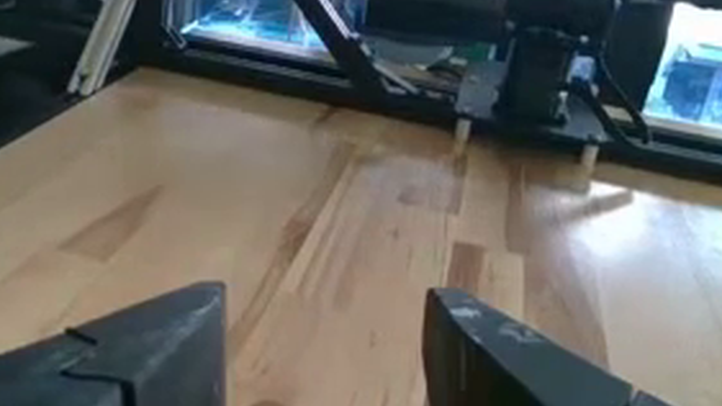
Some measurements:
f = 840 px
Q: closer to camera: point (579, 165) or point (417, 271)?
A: point (417, 271)
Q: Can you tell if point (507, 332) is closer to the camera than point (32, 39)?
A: yes
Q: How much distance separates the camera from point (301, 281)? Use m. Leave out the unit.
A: 0.469
